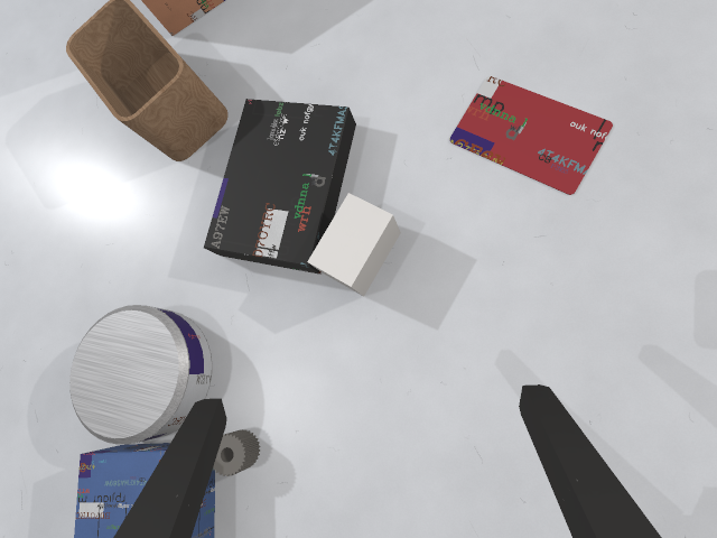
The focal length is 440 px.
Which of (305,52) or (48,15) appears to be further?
(48,15)

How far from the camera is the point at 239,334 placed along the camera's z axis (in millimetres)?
301

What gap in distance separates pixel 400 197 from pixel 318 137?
0.067m

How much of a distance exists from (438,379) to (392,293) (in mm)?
60

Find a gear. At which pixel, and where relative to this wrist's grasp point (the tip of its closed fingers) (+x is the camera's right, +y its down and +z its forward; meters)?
[242, 452], offset (-0.071, 0.075, 0.152)

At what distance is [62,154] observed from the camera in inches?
14.57

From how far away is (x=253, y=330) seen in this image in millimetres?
299

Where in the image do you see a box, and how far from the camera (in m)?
(281, 183), 0.292 m

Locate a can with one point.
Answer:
(139, 373)

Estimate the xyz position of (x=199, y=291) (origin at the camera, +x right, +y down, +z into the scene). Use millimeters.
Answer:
(-112, 16, 314)

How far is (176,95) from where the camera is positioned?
29.3 centimetres

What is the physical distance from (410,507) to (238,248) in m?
0.188

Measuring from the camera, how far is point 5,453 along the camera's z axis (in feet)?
1.050

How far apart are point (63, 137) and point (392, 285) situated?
0.309 metres

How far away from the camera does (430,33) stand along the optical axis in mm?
319

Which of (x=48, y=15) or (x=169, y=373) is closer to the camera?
(x=169, y=373)

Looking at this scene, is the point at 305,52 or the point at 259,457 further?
the point at 305,52

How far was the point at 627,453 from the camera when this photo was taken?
0.237 meters

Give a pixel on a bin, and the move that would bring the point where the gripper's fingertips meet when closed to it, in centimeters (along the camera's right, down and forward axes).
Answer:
(139, 74), offset (-18.3, -19.3, 25.6)

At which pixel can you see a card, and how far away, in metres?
(531, 133), 0.286 metres

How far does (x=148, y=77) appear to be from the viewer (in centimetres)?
36.3

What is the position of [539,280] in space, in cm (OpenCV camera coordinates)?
(10.8, 0.7, 26.6)

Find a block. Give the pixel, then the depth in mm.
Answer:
[355, 243], 258 mm
